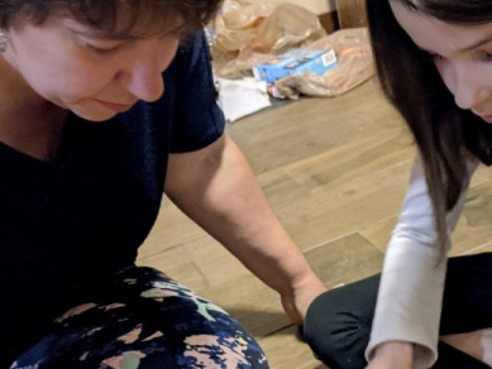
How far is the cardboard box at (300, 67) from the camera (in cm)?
235.2
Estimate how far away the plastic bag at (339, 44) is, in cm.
229.9
